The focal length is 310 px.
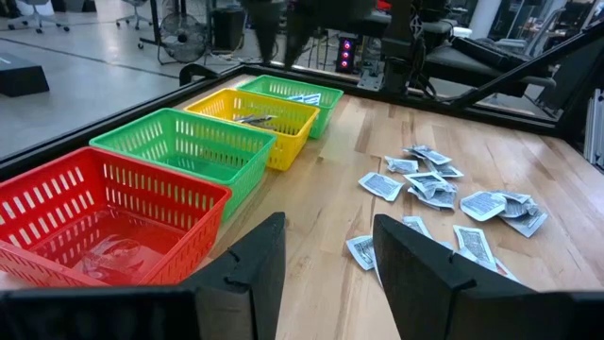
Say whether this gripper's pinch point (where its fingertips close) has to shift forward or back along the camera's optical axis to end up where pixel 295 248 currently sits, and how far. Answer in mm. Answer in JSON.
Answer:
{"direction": "forward", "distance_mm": 174}

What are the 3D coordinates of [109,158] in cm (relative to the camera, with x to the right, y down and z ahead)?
(-17.9, -1.3, 27.8)

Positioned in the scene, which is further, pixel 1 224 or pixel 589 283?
pixel 589 283

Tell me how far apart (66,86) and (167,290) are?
11.961 ft

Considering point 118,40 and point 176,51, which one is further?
point 118,40

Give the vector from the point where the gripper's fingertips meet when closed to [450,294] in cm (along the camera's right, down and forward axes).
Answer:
(1.9, 0.5, -4.9)

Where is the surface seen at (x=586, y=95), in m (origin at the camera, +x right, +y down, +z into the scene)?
(0.570, -0.155, 0.611)

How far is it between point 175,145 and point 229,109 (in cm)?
12.2

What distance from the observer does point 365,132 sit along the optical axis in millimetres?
540

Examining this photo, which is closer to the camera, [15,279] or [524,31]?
[15,279]

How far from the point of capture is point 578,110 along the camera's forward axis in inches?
24.53

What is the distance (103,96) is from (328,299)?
10.382ft

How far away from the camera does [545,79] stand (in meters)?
0.860

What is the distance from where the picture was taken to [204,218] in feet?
0.732

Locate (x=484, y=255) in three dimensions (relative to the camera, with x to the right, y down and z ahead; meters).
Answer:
(0.180, 0.083, 0.304)

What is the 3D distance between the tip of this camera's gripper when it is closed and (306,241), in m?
0.190

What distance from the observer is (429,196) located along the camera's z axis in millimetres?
373

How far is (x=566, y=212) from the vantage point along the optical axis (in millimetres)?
398

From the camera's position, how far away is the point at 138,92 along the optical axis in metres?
2.909

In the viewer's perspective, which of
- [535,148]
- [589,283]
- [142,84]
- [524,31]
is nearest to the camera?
[589,283]

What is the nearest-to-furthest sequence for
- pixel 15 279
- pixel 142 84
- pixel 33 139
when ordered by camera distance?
pixel 15 279 → pixel 33 139 → pixel 142 84

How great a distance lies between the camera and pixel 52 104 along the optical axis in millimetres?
2485

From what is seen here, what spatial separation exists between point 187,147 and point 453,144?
0.447 metres

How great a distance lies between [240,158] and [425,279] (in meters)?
0.328

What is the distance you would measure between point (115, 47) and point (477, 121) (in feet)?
15.709

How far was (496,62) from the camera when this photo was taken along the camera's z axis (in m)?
0.922

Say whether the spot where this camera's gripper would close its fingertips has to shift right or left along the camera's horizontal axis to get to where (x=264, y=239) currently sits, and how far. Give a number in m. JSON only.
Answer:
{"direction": "left", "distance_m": 0.021}
